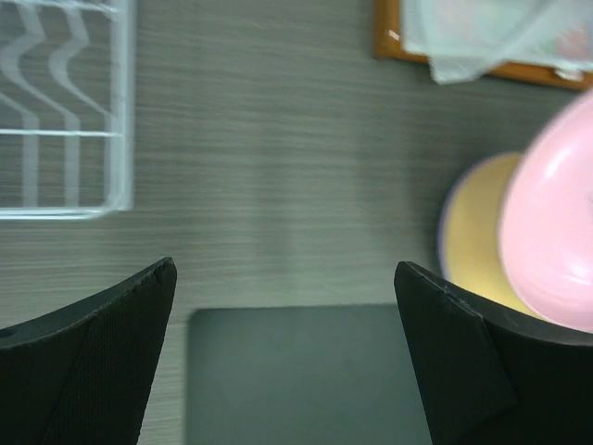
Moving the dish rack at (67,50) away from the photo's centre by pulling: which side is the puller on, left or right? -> left
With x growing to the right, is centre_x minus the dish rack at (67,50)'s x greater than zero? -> yes
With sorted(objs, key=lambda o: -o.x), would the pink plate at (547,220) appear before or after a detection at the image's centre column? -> before
